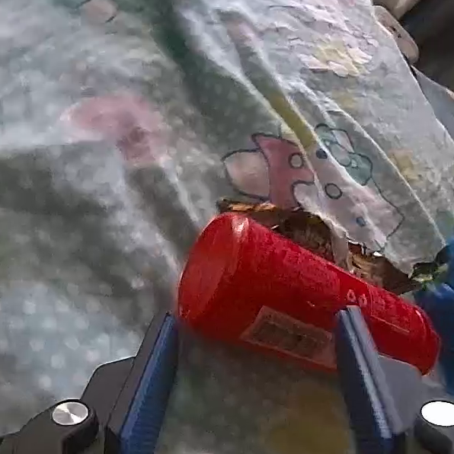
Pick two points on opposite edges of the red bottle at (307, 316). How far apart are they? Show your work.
Actual size ≈ 2.9 cm
Opposite edges: (286, 357), (334, 265)
Size in pixels = √((334 − 286)² + (357 − 265)²) = 104 px
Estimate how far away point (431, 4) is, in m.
1.930
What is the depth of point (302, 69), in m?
0.259
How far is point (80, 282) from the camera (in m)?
0.115
